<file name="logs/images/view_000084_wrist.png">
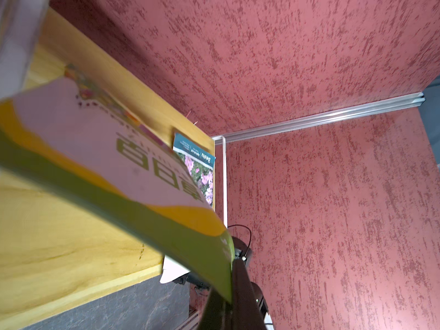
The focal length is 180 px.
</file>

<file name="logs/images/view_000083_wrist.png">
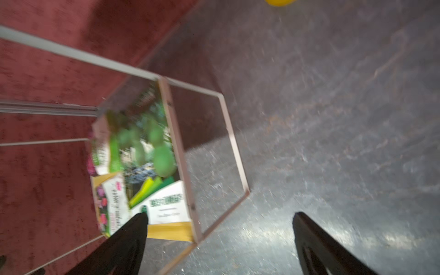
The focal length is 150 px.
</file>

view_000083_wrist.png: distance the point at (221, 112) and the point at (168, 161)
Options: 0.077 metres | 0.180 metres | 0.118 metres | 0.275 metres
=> 0.180 metres
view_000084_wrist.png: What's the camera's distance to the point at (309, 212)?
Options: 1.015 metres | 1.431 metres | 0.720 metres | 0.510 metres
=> 0.720 metres
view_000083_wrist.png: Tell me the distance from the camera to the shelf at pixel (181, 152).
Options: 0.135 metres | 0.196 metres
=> 0.196 metres
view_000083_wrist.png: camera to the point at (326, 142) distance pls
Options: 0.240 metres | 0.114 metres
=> 0.240 metres
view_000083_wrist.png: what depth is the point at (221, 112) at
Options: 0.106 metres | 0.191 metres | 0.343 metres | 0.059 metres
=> 0.343 metres
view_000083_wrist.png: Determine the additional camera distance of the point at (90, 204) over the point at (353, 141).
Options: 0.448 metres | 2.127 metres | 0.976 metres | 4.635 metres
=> 0.448 metres
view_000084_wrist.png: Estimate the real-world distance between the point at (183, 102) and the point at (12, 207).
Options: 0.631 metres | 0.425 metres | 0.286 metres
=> 0.631 metres
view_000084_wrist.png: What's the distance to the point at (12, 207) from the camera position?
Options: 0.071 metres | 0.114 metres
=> 0.114 metres
